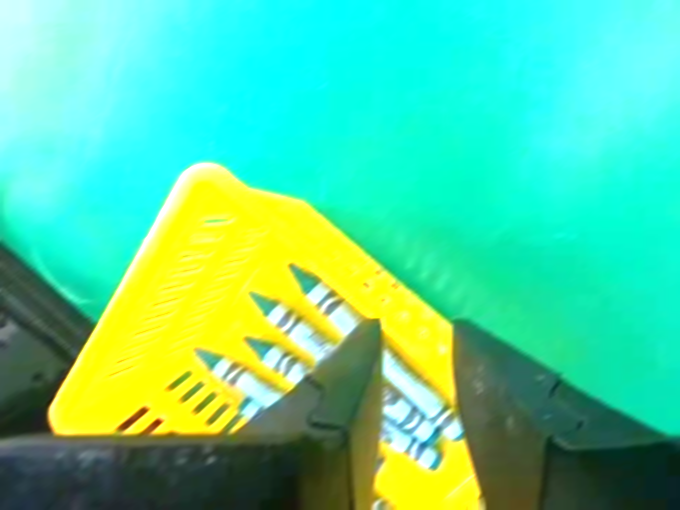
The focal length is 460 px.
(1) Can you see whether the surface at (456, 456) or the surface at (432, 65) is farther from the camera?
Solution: the surface at (456, 456)
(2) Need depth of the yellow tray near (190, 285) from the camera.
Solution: 6.3 inches
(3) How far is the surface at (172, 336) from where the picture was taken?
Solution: 7.0 inches
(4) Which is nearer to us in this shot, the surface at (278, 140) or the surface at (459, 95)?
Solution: the surface at (459, 95)
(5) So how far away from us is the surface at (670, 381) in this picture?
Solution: 5.9 inches
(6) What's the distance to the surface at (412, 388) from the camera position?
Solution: 6.7 inches
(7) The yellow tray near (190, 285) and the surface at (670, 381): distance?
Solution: 6.7 inches
